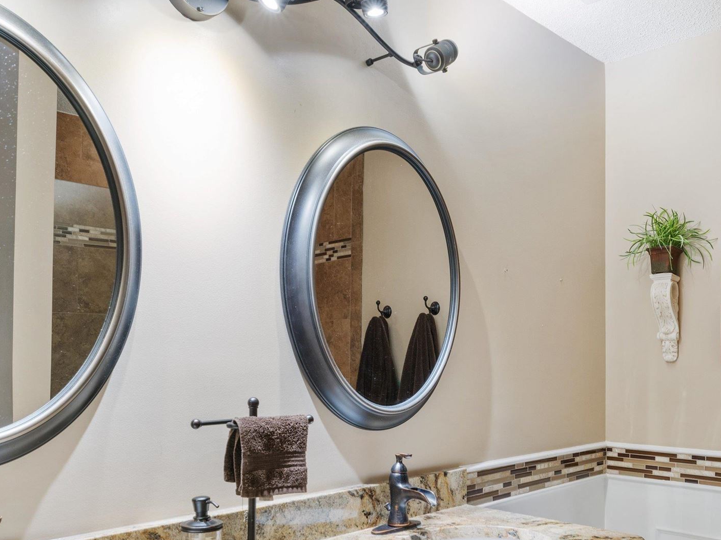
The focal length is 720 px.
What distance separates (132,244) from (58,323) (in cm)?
20

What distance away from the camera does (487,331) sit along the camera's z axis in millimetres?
2196

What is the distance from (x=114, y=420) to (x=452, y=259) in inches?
41.6

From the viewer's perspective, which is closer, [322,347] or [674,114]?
[322,347]

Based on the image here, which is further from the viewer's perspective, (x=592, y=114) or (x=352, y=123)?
(x=592, y=114)

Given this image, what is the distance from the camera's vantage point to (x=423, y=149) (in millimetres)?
2070

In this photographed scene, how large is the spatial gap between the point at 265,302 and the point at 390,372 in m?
0.39

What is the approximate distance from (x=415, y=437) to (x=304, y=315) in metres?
0.52

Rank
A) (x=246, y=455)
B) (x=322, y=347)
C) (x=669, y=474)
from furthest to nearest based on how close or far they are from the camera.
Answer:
(x=669, y=474) > (x=322, y=347) > (x=246, y=455)

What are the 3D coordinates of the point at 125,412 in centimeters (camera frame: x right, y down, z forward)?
(-44, 28, 140)

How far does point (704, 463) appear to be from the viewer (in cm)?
233

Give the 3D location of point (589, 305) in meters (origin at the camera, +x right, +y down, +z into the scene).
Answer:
(0.85, 0.13, 2.61)

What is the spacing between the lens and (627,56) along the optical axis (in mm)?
2721

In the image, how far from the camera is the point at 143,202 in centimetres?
148

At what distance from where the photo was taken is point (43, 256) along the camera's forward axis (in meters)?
1.33

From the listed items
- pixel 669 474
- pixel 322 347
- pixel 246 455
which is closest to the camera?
pixel 246 455

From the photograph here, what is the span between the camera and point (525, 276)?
2355mm

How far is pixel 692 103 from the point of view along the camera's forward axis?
2533 millimetres

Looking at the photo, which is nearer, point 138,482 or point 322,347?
point 138,482

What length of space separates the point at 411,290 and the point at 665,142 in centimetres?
128

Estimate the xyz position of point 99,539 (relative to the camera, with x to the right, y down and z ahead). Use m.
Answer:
(-0.47, 0.49, 1.30)

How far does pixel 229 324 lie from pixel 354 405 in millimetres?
372

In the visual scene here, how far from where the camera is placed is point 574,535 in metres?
1.63
